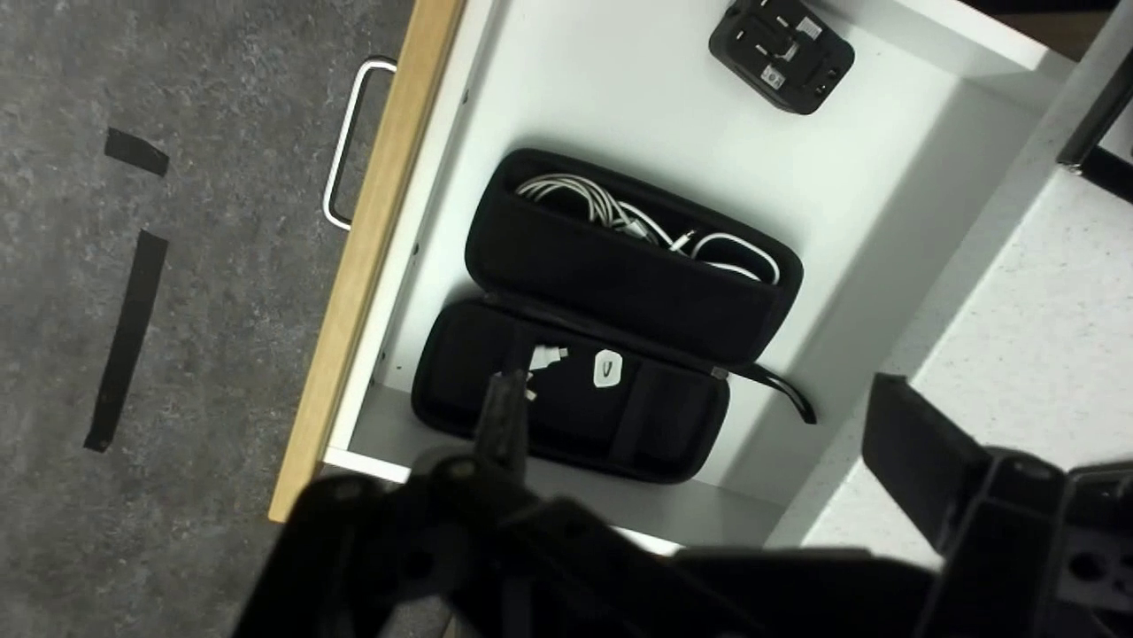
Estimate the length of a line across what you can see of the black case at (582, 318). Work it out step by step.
True size ≈ 23.5 cm
Edges: (481, 285), (766, 378)
Size in pixels = sqrt((766 - 481)^2 + (378 - 285)^2) = 300 px
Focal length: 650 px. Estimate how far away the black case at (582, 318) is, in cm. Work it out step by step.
Depth = focal length * true size / size in pixels = 650 * 23.5 / 300 = 50.9 cm
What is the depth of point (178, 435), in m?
1.286
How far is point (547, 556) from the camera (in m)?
0.087
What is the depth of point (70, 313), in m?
1.188
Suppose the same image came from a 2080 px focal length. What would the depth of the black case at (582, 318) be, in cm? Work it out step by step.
Depth = focal length * true size / size in pixels = 2080 * 23.5 / 300 = 162.9 cm
